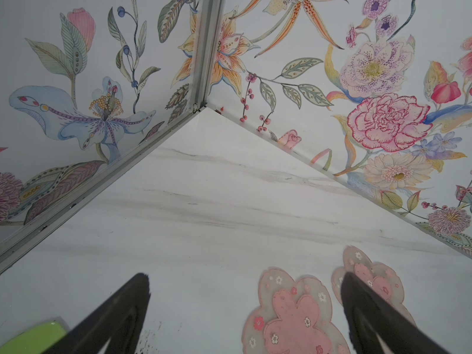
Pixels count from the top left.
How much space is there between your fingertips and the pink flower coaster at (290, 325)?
Estimated at 0.242 m.

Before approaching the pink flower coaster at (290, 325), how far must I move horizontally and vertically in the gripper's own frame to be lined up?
It's 0.065 m to the right and 0.213 m down in the gripper's frame.

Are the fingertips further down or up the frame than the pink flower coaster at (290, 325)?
The fingertips are further up in the frame.

